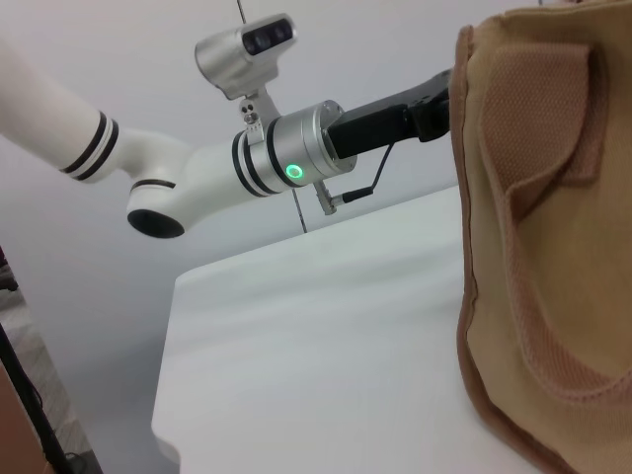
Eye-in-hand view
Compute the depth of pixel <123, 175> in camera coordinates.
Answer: Roughly 806mm.
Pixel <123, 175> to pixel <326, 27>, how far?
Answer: roughly 334mm
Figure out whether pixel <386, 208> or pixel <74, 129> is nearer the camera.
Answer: Pixel <74, 129>.
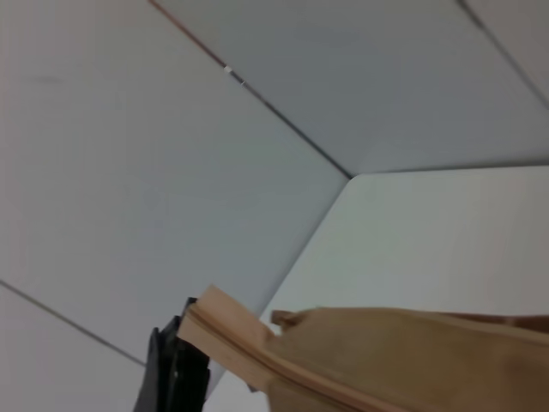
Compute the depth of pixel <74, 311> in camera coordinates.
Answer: Roughly 687mm.
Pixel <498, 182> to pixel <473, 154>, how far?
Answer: roughly 50mm
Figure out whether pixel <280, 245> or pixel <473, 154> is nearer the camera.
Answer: Pixel <473, 154>.
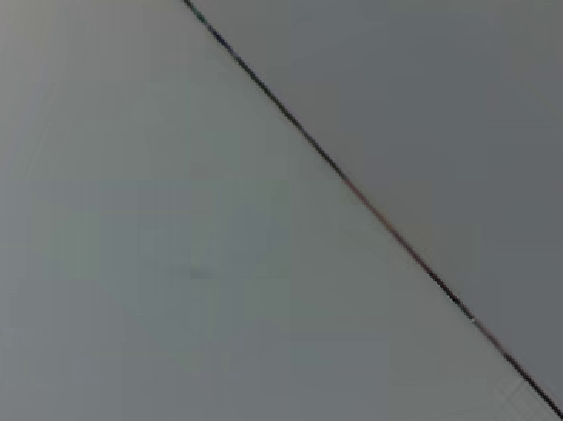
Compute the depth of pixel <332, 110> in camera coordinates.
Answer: Roughly 845mm.
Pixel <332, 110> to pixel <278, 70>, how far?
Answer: roughly 63mm
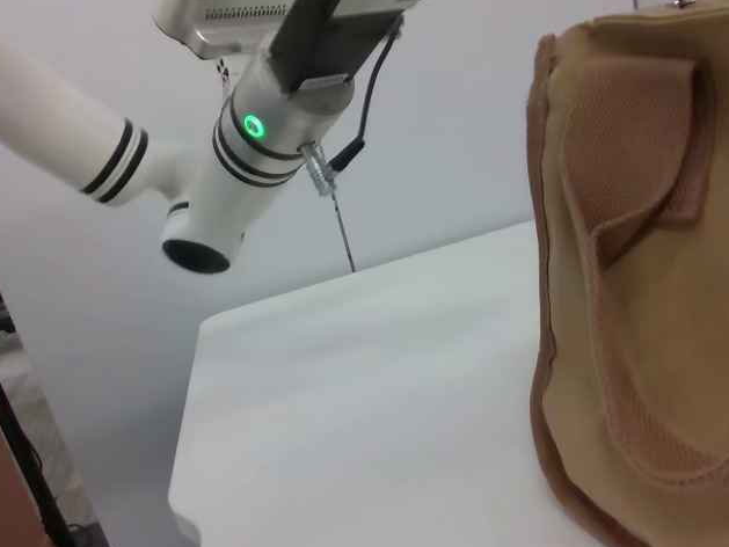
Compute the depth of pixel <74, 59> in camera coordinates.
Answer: Roughly 754mm.
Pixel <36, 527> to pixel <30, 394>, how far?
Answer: roughly 1236mm
